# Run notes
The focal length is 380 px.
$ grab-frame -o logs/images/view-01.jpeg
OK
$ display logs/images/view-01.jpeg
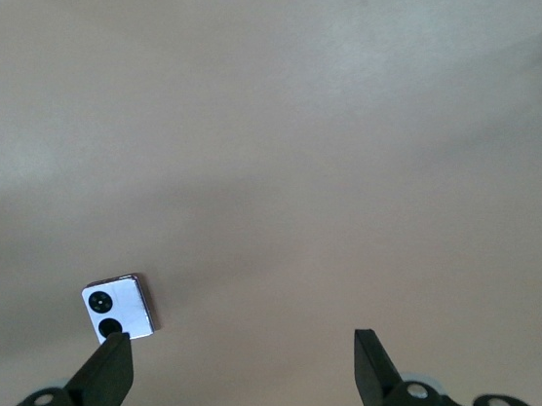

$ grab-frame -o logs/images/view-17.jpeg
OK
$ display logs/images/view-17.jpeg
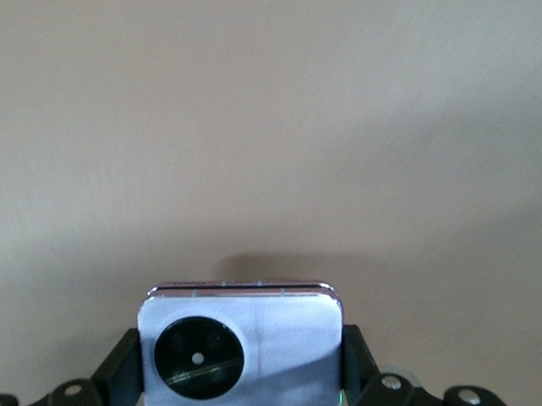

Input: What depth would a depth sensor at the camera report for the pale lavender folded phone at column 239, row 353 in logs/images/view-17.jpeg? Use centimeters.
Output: It's 13.2 cm away.
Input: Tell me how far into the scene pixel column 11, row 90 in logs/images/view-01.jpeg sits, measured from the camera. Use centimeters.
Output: Depth: 44.8 cm.
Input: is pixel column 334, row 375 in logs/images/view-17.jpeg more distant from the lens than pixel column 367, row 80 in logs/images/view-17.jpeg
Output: no
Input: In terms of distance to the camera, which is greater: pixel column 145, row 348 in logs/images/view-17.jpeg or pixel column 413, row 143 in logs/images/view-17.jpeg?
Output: Pixel column 413, row 143 in logs/images/view-17.jpeg is farther.
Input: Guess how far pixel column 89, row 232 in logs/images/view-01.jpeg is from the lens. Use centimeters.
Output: Pixel column 89, row 232 in logs/images/view-01.jpeg sits about 48.5 cm away.
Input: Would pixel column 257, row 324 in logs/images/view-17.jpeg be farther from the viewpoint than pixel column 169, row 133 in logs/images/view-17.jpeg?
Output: no
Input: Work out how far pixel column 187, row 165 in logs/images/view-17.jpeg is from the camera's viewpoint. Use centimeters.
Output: I'd say 18.7 cm.
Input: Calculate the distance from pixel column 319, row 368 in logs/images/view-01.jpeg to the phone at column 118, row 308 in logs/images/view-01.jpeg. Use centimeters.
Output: Roughly 28.5 cm in a straight line.
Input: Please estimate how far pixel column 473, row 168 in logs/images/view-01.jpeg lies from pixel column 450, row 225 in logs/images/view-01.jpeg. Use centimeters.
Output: Approximately 7.7 cm.
